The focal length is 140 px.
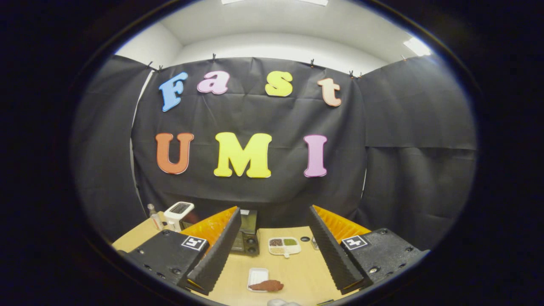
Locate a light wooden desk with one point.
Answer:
[298, 272]

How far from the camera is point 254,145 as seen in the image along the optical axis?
0.825 metres

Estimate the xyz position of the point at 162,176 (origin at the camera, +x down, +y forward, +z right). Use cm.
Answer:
(16.8, 69.1, -78.3)

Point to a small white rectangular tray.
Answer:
[258, 275]

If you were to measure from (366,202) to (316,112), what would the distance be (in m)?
0.844

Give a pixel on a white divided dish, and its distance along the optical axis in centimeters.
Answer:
(284, 246), 52.8 centimeters

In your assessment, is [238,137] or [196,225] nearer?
[196,225]

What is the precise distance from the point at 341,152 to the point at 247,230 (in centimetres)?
79.8

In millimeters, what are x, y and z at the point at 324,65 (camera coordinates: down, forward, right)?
(-871, 858, 413)

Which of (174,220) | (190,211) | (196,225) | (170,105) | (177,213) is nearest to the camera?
(196,225)

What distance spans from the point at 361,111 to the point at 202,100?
119.8cm

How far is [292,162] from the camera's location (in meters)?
0.836

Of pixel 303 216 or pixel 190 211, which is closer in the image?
pixel 190 211

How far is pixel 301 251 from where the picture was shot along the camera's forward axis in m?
0.488

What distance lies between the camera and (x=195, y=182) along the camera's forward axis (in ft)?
2.456

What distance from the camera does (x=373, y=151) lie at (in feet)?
2.651

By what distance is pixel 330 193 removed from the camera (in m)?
0.860

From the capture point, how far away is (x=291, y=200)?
0.829 m

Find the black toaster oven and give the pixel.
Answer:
(246, 237)

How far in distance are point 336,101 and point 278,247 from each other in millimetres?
1122

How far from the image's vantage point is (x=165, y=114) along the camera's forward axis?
707mm
